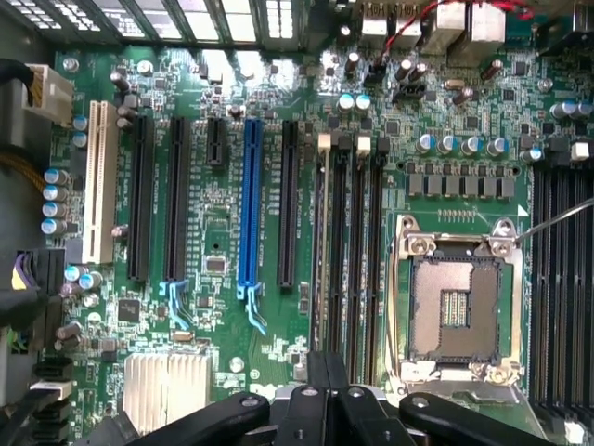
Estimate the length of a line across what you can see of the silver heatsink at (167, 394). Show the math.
Real span ~ 4.6 cm
Opposite edges: (123, 393), (209, 395)
Span in the image = sqrt((209 - 123)**2 + (395 - 393)**2) = 86 px
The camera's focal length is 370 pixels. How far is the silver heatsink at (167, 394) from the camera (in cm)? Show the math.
Distance = focal length * real span / span in the image = 370 * 4.6 / 86 = 19.8 cm
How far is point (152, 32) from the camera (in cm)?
19.6
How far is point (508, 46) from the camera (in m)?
0.209
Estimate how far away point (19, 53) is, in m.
0.192
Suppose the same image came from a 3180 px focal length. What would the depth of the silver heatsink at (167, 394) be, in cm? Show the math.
Distance = focal length * real span / span in the image = 3180 * 4.6 / 86 = 170.1 cm
